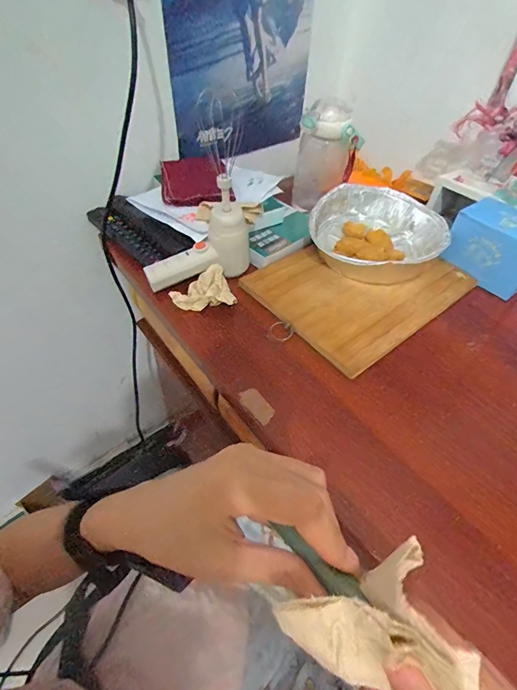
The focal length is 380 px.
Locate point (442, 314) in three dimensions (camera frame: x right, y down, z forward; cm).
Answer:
(24.4, -4.0, 49.9)

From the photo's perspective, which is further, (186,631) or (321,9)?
(321,9)

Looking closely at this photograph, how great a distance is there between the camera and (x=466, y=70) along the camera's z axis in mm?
604

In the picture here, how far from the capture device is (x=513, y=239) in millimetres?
499

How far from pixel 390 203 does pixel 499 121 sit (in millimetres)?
180

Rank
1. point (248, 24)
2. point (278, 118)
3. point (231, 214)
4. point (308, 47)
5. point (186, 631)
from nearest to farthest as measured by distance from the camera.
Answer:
1. point (186, 631)
2. point (231, 214)
3. point (248, 24)
4. point (308, 47)
5. point (278, 118)

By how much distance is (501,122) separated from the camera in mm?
549

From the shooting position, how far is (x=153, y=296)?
0.661 m

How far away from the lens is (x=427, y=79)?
0.628 metres

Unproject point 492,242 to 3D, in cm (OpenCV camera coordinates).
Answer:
(31.8, -13.9, 51.1)

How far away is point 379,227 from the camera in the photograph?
1.952ft

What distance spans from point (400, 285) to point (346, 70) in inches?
16.49

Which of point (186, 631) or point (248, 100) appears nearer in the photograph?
point (186, 631)

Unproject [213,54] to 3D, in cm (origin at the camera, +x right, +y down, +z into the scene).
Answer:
(-6.8, -43.6, 56.7)

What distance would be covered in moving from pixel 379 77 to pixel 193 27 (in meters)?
0.324

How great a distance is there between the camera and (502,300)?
541 mm

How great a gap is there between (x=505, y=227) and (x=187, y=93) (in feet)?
1.648

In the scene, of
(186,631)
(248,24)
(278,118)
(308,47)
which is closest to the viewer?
(186,631)

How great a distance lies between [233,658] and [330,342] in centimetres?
34.1

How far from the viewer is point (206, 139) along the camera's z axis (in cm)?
64.9

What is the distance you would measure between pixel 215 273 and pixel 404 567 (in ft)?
1.288

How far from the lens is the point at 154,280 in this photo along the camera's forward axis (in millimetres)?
486

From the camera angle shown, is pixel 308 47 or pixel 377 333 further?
pixel 308 47
